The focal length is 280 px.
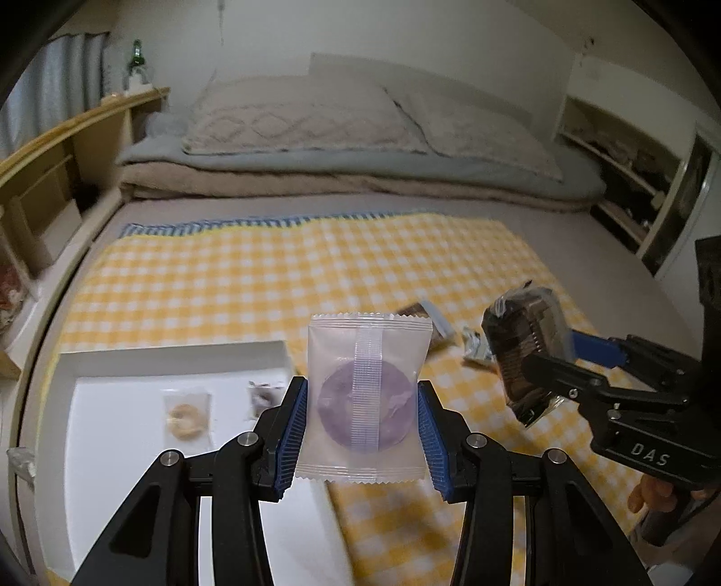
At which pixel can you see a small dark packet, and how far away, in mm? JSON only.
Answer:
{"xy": [264, 397], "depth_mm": 260}

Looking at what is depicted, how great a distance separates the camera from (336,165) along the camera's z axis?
60.7 centimetres

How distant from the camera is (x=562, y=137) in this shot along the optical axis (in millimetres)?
1015

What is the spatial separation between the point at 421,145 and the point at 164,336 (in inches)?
29.82

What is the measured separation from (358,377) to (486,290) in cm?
40.2

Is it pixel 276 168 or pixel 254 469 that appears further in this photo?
pixel 276 168

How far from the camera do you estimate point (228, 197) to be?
56.7 cm

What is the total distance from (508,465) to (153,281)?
461 millimetres

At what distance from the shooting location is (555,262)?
576 mm

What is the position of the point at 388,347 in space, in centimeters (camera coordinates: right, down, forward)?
(1.1, 1.3, 10.9)

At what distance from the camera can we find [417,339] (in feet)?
0.37

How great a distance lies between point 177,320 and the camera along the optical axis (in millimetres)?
310

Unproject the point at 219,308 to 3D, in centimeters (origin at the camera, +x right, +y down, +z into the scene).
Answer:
(-18.8, -0.7, 33.9)

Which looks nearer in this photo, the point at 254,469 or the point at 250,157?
the point at 254,469

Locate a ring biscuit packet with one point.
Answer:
[186,417]

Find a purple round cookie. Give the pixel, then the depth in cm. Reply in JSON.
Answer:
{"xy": [366, 399], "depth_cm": 9.8}

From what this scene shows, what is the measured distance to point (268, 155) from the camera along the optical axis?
559 mm

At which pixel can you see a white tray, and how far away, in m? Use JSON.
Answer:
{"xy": [135, 361], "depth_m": 0.217}

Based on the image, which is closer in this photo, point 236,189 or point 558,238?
point 236,189

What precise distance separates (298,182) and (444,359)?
0.52m

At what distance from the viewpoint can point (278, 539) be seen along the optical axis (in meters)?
0.17
